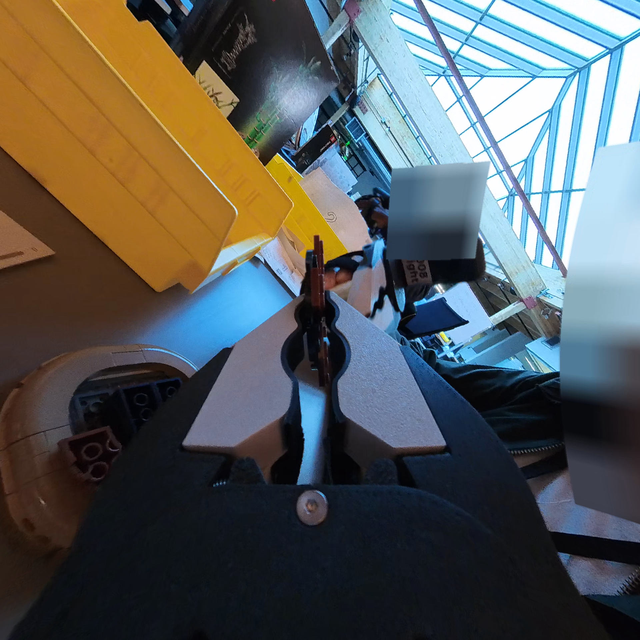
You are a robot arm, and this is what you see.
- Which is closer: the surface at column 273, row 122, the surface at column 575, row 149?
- The surface at column 273, row 122
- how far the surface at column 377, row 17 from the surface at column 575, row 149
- 4250 mm
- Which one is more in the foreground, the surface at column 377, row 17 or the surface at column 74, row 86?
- The surface at column 74, row 86
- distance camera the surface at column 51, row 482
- 99 mm
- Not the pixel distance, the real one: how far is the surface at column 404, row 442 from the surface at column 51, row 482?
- 128 mm
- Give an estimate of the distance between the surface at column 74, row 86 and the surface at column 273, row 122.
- 368 mm
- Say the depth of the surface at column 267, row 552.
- 45 mm
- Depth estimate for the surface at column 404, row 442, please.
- 65 mm
